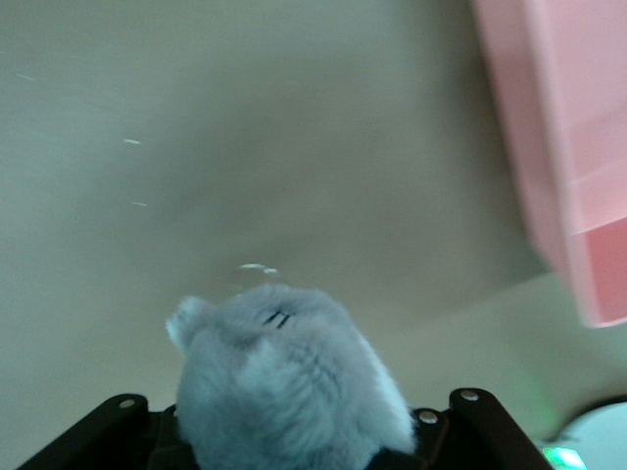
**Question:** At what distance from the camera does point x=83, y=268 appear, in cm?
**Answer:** 38.2 cm.

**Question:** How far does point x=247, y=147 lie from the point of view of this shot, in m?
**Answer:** It's 0.321 m away.

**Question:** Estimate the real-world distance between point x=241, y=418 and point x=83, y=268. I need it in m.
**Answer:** My estimate is 0.348 m.

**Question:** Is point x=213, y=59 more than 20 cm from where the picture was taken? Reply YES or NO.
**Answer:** YES

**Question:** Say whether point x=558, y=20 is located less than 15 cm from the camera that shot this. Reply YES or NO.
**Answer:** NO

